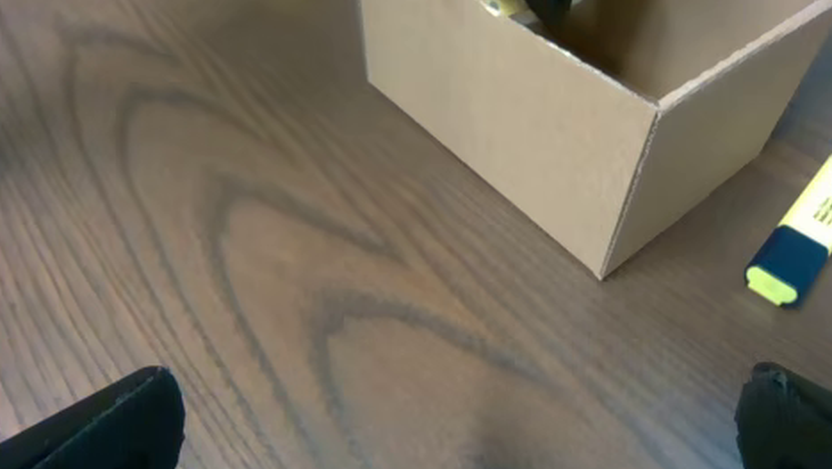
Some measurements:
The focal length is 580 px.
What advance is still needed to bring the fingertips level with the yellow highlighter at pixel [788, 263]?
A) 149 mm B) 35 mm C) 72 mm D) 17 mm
A) 149 mm
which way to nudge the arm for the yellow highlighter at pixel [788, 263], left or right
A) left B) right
B) right
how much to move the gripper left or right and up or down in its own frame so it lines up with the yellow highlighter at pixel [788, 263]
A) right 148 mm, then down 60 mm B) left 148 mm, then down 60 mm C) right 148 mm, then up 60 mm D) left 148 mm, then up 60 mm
A) right 148 mm, then down 60 mm
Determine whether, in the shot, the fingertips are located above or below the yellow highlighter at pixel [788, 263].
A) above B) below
B) below
